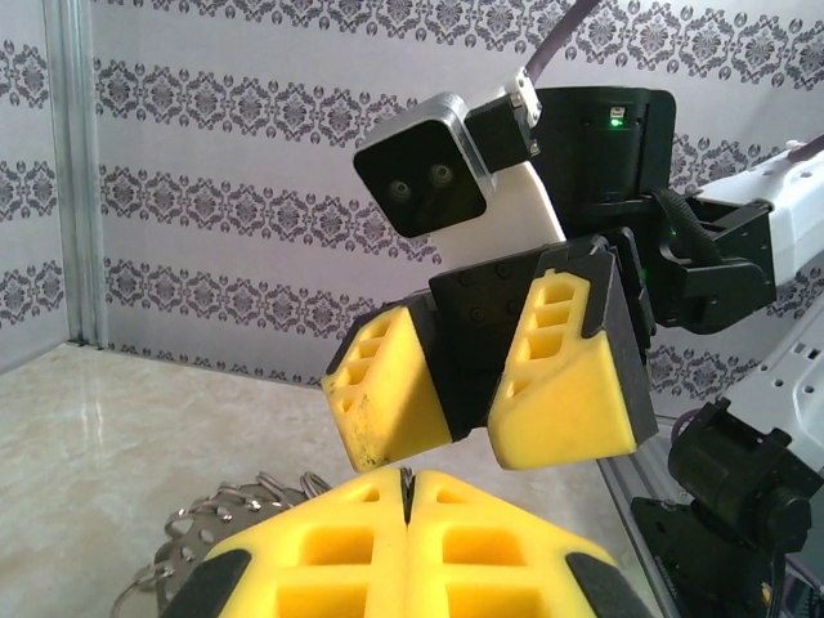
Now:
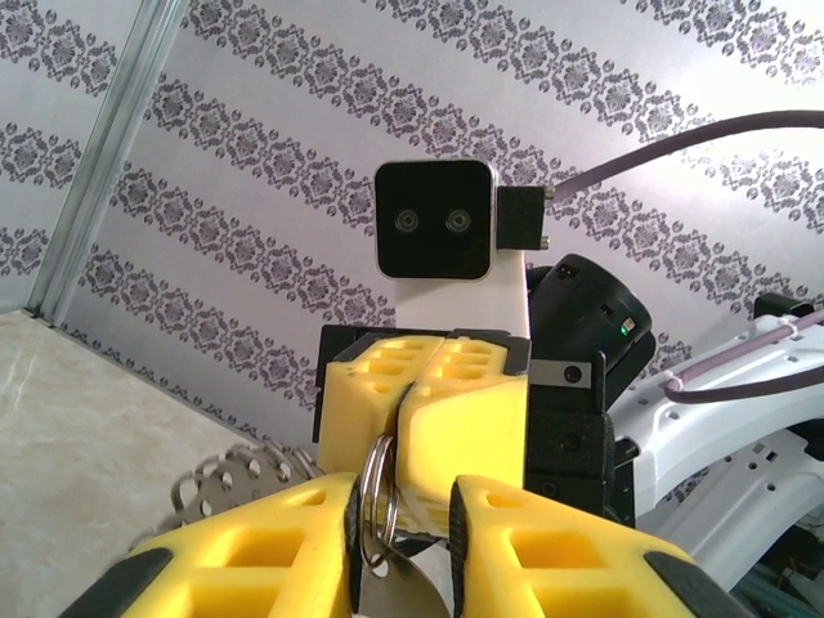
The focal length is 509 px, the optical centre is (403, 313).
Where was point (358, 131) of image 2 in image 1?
[311, 43]
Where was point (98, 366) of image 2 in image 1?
[154, 368]
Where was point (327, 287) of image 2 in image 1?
[339, 217]
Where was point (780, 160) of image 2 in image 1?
out of view
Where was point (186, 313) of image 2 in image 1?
[215, 293]
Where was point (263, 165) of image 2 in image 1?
[230, 117]
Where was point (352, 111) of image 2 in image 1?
[296, 22]
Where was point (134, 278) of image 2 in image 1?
[154, 277]
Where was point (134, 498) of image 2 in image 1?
[230, 471]
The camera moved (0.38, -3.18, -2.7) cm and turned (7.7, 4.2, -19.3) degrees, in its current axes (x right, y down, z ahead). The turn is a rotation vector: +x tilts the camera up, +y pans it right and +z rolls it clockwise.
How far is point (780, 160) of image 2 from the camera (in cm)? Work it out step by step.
In image 1: out of view, so can't triangulate
Depth by eye: about 63.1 cm
